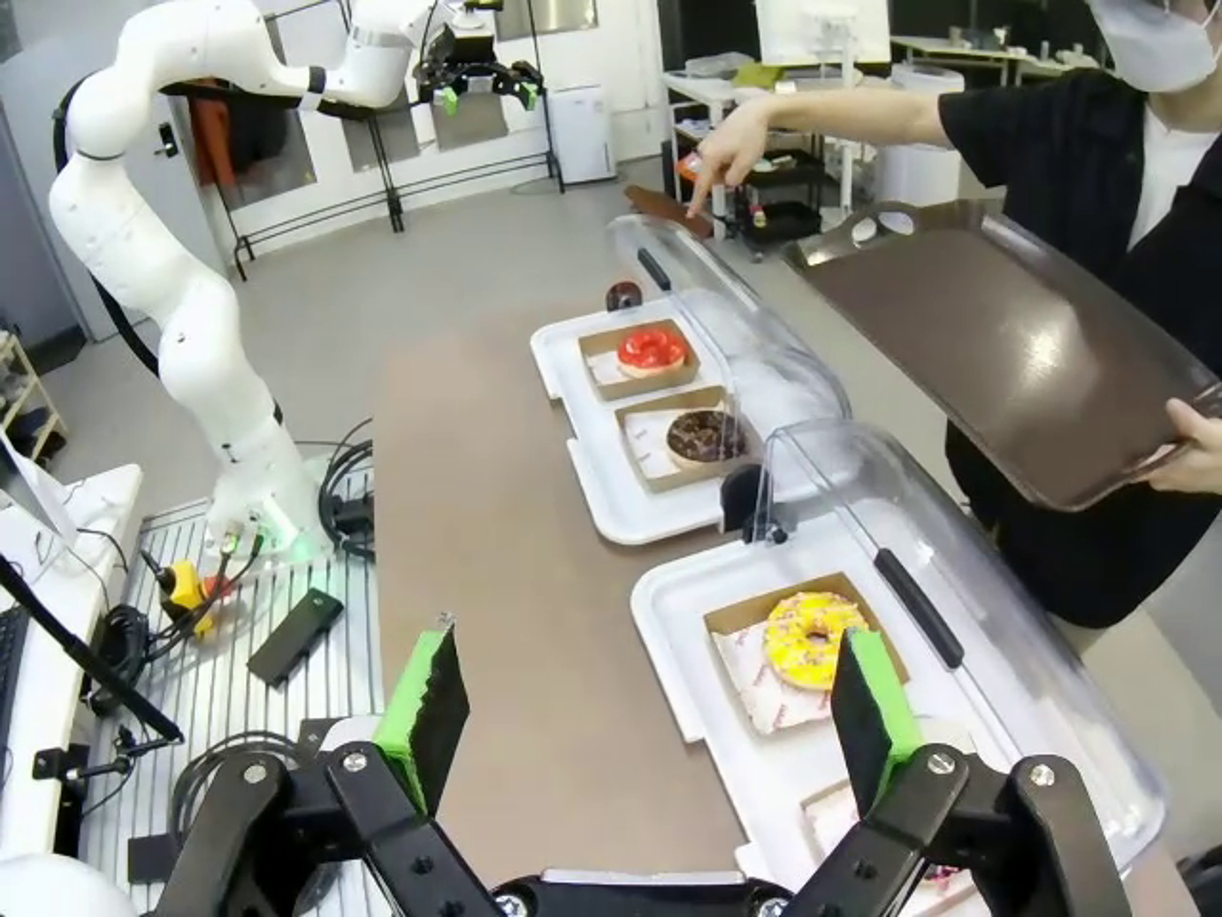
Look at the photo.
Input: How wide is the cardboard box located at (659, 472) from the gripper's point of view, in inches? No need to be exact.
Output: 6 inches
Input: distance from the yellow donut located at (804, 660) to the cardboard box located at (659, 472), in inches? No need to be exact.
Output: 11 inches
